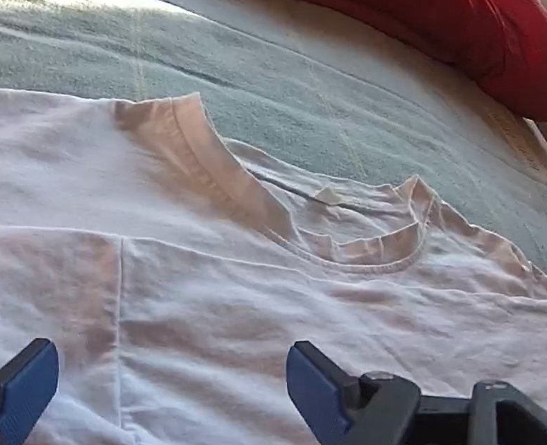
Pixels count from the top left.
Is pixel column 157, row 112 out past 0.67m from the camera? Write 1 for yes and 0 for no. 0
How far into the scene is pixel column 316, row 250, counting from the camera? The depth is 0.274m.
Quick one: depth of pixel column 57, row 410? 0.143m, roughly.
